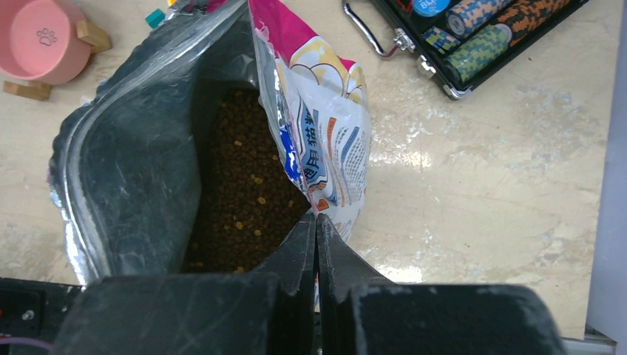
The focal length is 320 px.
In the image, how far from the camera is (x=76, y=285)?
481mm

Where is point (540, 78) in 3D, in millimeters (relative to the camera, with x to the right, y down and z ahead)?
(290, -136, 417)

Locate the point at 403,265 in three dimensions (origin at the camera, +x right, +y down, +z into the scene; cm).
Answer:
(11.6, 11.6, 44.4)

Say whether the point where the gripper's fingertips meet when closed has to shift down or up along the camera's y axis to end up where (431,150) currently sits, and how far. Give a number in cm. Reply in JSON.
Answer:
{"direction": "up", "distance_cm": 6.9}

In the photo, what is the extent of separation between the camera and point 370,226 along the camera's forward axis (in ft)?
1.457

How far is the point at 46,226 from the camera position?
0.482 metres

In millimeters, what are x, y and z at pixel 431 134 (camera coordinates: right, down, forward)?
(151, -64, 432)

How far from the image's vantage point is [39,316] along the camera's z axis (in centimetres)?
47.8

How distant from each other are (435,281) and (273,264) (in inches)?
16.06

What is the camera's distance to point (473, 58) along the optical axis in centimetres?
37.8

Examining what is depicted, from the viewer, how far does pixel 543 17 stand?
1.232 feet

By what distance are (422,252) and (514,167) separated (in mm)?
167

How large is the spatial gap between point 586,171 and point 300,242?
47.5 cm

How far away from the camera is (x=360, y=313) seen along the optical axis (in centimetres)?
3.4

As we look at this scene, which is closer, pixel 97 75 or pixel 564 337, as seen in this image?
pixel 564 337

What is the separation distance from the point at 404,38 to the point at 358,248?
10.95 inches

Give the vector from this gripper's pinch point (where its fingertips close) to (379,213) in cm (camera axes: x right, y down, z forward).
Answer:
(8.5, 1.7, 29.4)

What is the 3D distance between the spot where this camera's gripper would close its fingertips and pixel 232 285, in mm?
115

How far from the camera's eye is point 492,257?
434mm

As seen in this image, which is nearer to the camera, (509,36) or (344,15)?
(509,36)

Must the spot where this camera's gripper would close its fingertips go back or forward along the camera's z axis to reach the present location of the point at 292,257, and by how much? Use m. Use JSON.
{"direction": "back", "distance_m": 0.053}

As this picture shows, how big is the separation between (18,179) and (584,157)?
0.810 metres

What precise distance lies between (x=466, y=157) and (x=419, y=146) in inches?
2.55

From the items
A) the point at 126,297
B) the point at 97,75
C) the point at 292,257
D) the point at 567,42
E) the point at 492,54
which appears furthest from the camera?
the point at 97,75

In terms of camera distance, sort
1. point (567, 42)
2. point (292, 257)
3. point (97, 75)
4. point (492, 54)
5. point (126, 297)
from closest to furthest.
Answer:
point (126, 297)
point (292, 257)
point (492, 54)
point (567, 42)
point (97, 75)

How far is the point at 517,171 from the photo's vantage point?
42.5 cm
